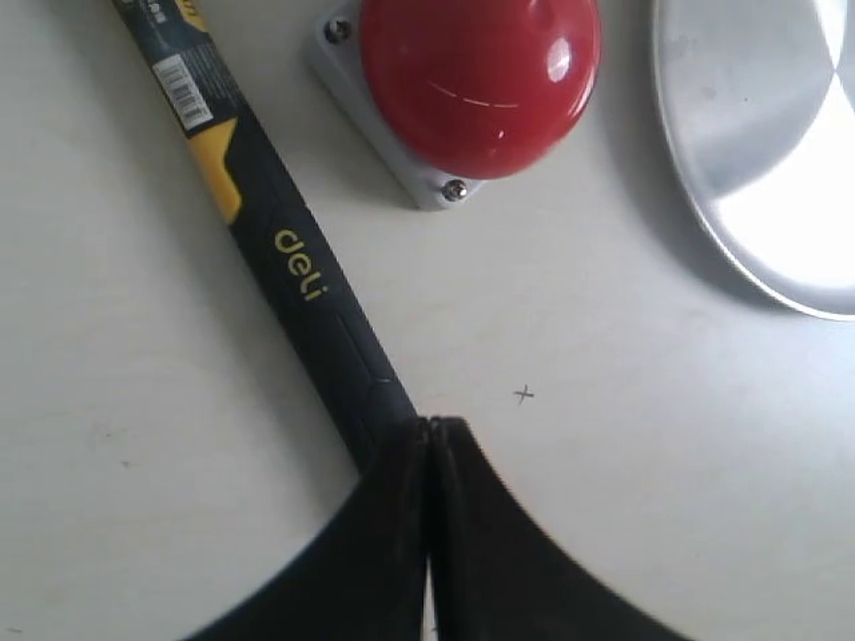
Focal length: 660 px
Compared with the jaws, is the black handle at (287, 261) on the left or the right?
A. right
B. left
B
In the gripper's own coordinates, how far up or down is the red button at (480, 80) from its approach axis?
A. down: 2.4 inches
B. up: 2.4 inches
B
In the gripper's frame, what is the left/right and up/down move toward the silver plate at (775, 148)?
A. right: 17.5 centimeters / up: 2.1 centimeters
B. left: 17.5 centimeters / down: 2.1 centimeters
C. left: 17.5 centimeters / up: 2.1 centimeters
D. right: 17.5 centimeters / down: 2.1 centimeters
A
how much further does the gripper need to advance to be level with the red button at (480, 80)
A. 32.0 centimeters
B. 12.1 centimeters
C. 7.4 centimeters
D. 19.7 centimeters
B
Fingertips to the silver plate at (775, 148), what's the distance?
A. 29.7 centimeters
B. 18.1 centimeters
A
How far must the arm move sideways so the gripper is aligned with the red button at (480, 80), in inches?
Right: 0.6 inches
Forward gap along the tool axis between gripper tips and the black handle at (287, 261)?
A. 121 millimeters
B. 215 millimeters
A
